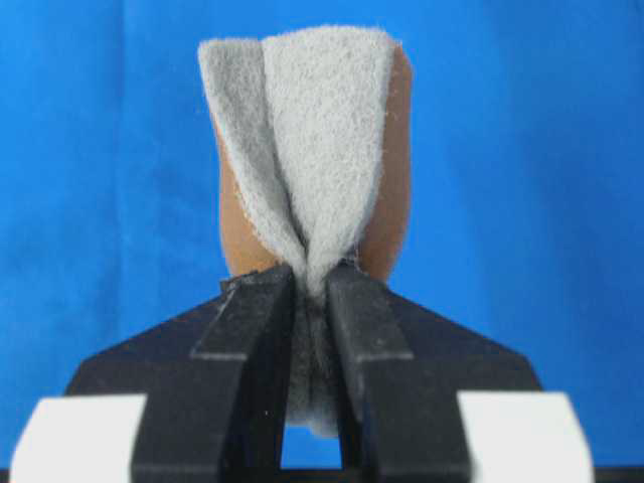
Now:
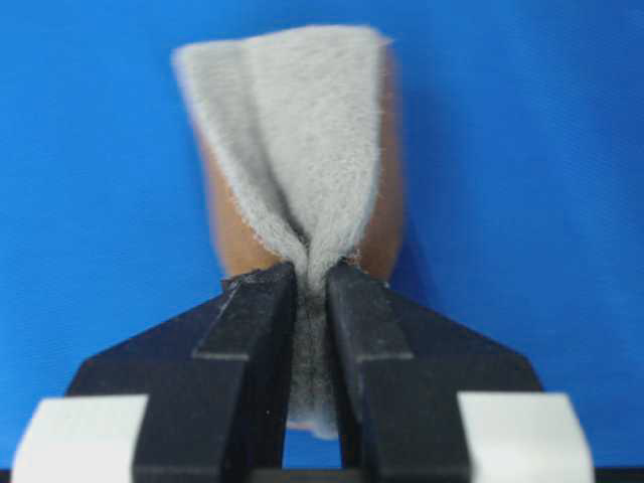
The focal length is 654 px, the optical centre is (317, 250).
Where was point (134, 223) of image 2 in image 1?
hidden
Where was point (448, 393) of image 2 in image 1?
on the gripper
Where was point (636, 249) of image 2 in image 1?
out of view
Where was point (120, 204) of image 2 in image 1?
hidden
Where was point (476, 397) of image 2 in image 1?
on the gripper
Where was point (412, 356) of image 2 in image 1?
on the gripper
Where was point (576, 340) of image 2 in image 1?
out of view
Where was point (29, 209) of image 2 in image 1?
hidden
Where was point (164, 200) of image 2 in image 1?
hidden
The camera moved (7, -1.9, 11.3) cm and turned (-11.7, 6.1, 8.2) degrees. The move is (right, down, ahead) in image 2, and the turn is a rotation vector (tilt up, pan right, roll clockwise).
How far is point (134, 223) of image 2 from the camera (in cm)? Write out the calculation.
Same point in image 1: hidden, so can't triangulate
Depth by eye ~ 18.8 cm
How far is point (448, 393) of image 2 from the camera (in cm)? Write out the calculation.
Same point in image 1: it moves with the camera, so can't triangulate
Depth by eye ~ 7.8 cm
